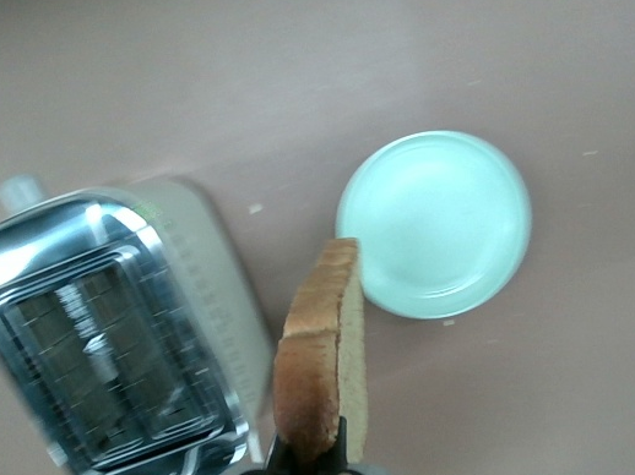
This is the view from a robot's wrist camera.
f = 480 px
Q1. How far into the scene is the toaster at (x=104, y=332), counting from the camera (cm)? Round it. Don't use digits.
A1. Thirty-six centimetres.

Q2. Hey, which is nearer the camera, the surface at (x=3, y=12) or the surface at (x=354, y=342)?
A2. The surface at (x=354, y=342).

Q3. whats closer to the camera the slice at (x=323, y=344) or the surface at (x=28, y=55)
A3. The slice at (x=323, y=344).

